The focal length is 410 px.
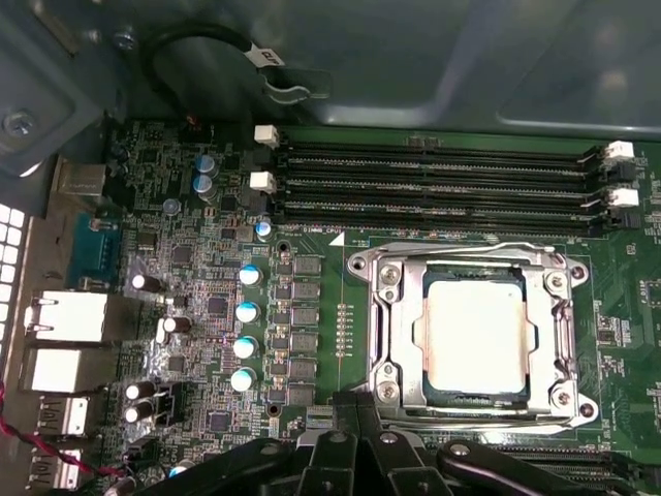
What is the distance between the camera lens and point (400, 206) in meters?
0.178

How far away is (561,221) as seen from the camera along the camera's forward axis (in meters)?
0.176

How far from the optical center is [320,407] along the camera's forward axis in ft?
0.533

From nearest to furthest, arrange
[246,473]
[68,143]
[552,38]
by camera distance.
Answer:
[246,473] < [552,38] < [68,143]

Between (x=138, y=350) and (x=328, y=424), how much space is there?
8.2cm

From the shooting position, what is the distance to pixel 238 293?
0.560ft

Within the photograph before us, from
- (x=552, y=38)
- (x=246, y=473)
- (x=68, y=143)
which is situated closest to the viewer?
(x=246, y=473)

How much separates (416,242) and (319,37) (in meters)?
0.088

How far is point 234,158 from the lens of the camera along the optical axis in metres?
0.182

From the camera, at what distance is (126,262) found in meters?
0.173

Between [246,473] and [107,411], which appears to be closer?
[246,473]

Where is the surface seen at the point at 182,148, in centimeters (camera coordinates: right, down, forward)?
(-6.5, -4.7, 18.3)

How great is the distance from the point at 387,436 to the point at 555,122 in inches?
5.94

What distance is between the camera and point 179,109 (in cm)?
16.3

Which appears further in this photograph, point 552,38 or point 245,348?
point 245,348

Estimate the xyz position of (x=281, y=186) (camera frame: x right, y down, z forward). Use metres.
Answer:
(-0.019, -0.027, 0.167)

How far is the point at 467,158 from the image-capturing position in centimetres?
18.1

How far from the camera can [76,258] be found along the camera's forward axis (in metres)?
0.162

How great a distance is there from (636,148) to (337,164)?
13.9cm

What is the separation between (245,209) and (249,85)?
5.0cm

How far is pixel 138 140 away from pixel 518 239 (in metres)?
0.173

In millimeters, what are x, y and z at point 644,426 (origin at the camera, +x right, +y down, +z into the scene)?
(128, 70, 164)

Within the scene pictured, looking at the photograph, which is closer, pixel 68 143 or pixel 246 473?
pixel 246 473
